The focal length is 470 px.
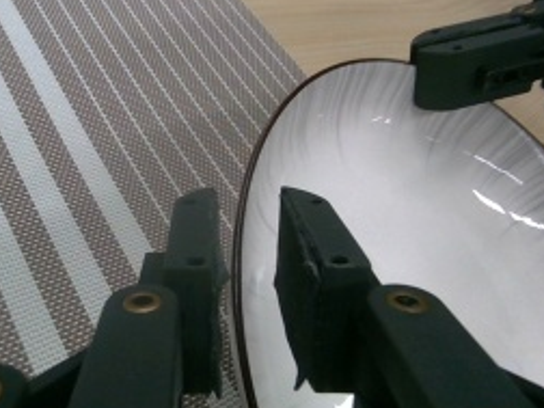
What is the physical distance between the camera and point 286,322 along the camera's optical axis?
0.094 m

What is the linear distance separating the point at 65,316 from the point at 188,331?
3.68 inches

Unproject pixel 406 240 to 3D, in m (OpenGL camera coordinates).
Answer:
(0.054, -0.015, -0.203)

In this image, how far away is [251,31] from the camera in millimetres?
302

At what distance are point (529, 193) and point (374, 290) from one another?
16.8 centimetres

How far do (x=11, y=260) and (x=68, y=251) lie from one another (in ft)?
0.064

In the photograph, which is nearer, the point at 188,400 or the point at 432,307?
the point at 432,307

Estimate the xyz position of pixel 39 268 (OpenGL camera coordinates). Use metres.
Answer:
(-0.081, -0.023, -0.154)

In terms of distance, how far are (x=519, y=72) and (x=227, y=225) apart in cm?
12.0

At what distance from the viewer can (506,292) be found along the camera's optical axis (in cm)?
21.2

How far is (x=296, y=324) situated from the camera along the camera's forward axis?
0.287 ft

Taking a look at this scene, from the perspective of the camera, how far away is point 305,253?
0.083m

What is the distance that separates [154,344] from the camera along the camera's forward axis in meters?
0.060

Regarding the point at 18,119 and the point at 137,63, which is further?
the point at 137,63

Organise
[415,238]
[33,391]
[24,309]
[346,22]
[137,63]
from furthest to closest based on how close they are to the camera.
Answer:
1. [346,22]
2. [137,63]
3. [415,238]
4. [24,309]
5. [33,391]

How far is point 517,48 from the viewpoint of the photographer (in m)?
0.170

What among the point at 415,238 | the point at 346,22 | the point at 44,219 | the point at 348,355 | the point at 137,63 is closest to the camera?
the point at 348,355

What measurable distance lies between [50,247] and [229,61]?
0.527 ft

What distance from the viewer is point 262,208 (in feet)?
0.451

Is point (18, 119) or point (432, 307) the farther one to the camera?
point (18, 119)

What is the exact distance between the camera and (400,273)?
19.9 centimetres

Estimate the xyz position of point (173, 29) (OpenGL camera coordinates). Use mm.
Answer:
(-58, 103, -268)
